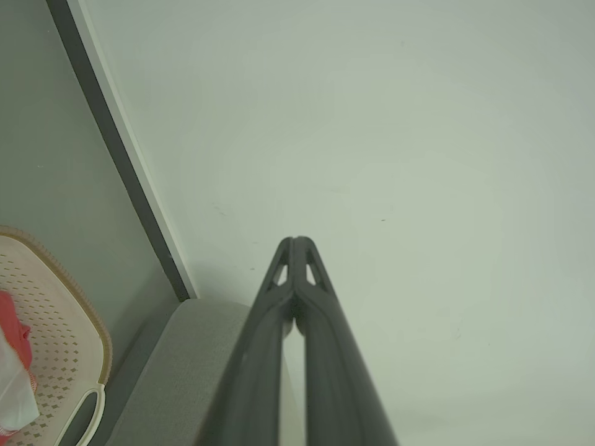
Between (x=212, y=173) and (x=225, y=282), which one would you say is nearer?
(x=212, y=173)

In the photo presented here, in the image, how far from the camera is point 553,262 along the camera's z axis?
0.73 metres

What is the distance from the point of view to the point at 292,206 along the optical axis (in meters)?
0.69

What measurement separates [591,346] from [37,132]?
1.51 m

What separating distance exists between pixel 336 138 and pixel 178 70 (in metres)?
0.32

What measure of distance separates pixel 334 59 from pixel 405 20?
12.9 cm

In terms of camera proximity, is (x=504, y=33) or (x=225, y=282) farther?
(x=225, y=282)

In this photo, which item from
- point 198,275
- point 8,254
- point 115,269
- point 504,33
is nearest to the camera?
point 8,254

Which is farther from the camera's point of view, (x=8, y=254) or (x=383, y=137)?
(x=383, y=137)

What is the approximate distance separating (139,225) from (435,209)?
28.27 inches

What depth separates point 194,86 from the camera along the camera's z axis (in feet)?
1.85

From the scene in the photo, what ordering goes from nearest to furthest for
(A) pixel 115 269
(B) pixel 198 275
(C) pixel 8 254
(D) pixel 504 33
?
(C) pixel 8 254
(D) pixel 504 33
(A) pixel 115 269
(B) pixel 198 275

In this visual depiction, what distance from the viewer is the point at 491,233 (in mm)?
703

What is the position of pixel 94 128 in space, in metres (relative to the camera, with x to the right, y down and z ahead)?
(-0.422, -0.197, 0.611)

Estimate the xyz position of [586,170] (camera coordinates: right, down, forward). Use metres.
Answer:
(0.603, -0.111, 0.607)

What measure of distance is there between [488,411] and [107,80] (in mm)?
1608

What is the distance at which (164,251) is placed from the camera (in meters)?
0.76

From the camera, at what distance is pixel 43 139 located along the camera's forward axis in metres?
0.50

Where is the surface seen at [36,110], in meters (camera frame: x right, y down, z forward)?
(-0.442, -0.191, 0.486)

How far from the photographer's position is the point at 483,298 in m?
0.81

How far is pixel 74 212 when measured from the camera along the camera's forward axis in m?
0.56

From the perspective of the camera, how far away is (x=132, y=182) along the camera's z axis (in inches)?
26.17

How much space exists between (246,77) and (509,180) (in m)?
0.58
